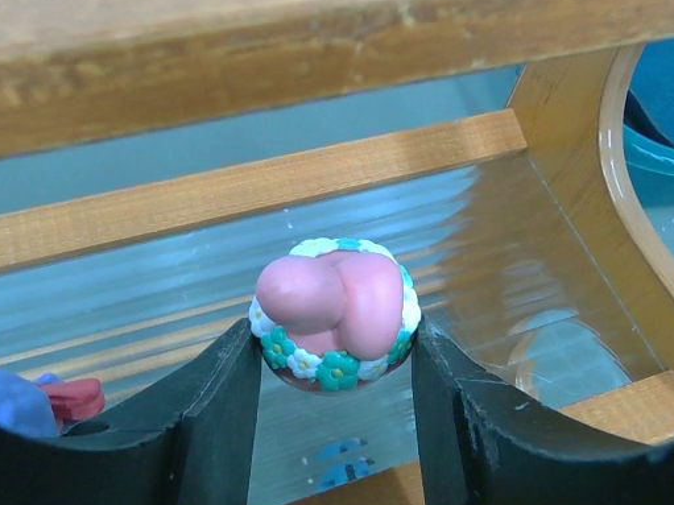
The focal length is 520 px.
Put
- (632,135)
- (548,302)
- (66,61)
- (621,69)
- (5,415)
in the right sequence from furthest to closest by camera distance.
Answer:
1. (632,135)
2. (548,302)
3. (621,69)
4. (5,415)
5. (66,61)

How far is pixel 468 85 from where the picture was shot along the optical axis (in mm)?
477

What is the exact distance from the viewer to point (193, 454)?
0.252 ft

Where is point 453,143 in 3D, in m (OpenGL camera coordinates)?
(0.049, 0.046, -0.219)

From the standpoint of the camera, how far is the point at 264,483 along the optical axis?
0.283 m

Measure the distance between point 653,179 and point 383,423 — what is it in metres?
0.259

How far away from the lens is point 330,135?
431 mm

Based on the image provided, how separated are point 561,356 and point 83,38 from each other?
188 mm

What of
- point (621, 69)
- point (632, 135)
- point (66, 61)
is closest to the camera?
point (66, 61)

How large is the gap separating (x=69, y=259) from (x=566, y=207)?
19.4cm

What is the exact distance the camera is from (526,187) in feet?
0.716

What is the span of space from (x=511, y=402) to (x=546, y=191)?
152 mm

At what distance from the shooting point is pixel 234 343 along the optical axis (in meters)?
0.120

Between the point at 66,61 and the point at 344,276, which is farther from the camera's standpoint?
the point at 344,276

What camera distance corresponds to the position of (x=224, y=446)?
3.86 inches

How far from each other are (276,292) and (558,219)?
15.2 centimetres

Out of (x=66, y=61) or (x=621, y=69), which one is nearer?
(x=66, y=61)

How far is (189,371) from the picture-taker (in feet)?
0.334

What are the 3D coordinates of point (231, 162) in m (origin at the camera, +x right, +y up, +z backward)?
(-0.083, 0.070, -0.407)

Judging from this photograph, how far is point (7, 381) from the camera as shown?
11.7 centimetres

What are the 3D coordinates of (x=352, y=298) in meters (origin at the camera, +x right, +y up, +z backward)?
(0.003, -0.010, -0.113)

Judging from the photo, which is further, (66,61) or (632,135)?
(632,135)

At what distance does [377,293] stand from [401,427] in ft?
0.712
